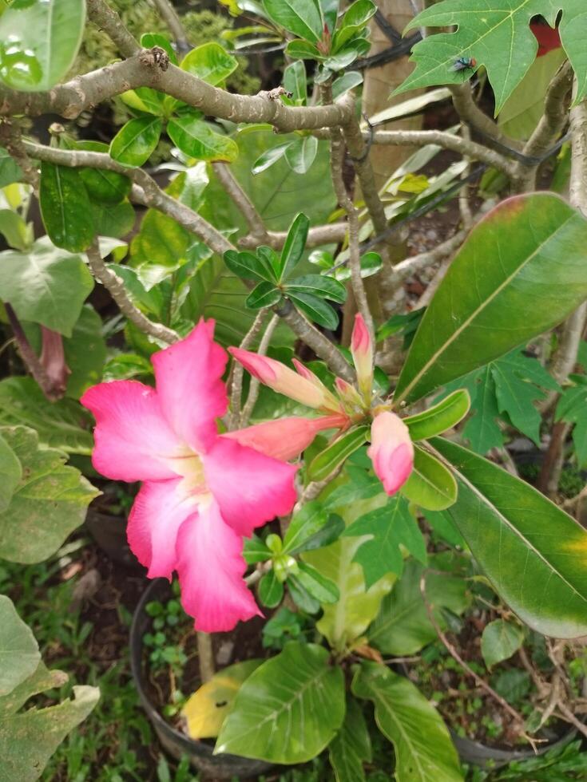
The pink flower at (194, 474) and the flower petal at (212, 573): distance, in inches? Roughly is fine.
Approximately 1 inch.
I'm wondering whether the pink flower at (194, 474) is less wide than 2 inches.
No.
